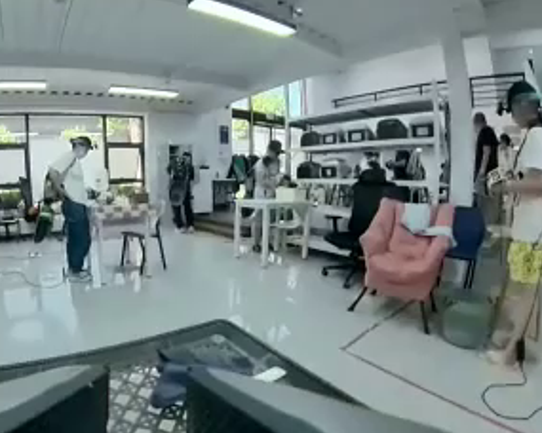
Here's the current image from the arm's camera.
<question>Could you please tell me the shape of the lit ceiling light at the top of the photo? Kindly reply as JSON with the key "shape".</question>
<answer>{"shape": "long rectangle"}</answer>
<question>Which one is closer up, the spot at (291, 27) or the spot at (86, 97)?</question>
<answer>spot at (291, 27)</answer>
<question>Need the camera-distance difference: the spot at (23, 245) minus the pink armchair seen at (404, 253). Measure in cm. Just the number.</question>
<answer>98</answer>
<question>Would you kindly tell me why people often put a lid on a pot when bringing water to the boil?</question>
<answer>A lid keeps the heat in, so the water boils sooner.</answer>
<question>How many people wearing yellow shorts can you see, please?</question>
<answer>There is one person wearing yellow shorts.</answer>
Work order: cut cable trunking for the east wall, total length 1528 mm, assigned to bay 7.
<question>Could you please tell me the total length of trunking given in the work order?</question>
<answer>The total length given is 1528 mm.</answer>
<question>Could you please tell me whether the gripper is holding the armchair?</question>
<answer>No, it isn't</answer>
